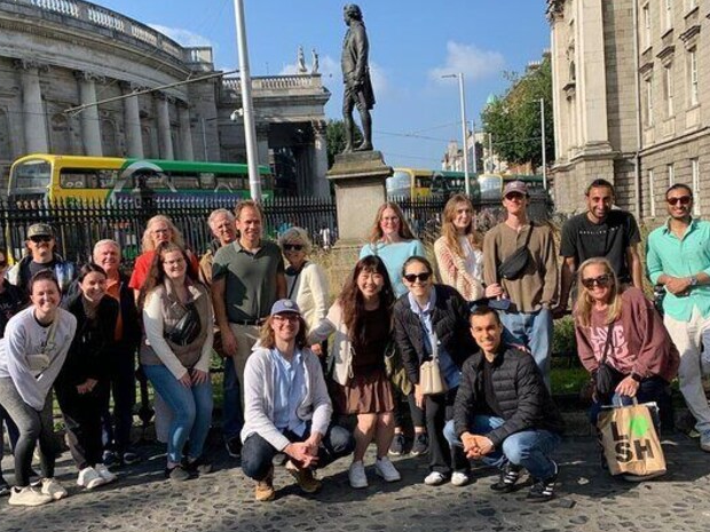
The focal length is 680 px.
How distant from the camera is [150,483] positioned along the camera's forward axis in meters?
5.14

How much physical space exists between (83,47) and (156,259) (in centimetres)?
3800

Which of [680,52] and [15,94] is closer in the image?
[680,52]

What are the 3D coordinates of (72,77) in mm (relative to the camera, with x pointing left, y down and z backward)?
(16213, -10850, -39011)

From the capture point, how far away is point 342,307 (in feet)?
16.3

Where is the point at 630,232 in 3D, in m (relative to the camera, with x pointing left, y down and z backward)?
(-2.19, -0.26, -5.40)

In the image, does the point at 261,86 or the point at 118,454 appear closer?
the point at 118,454

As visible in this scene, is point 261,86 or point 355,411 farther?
point 261,86

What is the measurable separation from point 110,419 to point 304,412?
6.30 ft

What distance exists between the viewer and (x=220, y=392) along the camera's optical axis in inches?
289

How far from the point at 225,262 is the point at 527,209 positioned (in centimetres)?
252

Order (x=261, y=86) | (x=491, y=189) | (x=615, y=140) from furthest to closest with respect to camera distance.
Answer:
(x=261, y=86), (x=491, y=189), (x=615, y=140)

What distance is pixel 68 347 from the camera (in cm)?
500

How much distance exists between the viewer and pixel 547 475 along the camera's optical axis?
14.3 feet

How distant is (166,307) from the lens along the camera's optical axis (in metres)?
5.11

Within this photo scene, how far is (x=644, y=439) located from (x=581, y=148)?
33598mm

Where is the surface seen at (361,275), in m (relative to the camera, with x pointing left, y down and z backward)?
(-0.05, 0.07, -4.91)

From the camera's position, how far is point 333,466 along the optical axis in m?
5.34

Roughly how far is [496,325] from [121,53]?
4178cm

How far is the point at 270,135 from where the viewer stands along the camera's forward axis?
56.4 meters

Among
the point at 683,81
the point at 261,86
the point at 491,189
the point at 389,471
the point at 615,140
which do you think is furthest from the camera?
the point at 261,86

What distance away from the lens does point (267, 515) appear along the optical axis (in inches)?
174

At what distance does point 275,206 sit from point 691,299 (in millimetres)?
12098
